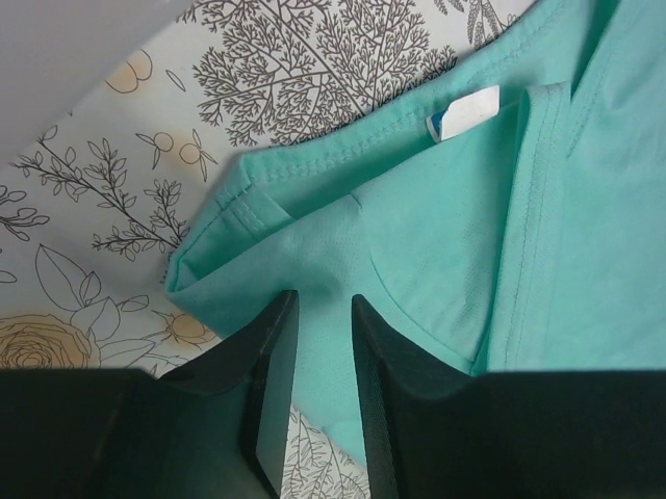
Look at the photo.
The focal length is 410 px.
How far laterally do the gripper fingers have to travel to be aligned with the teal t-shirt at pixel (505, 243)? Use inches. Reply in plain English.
The side-to-side move that centers the gripper on the teal t-shirt is 3.3 inches right.
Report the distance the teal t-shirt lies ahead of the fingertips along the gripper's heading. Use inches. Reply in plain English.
Only counting the approach direction, the teal t-shirt is forward of the fingertip plane by 1.6 inches.
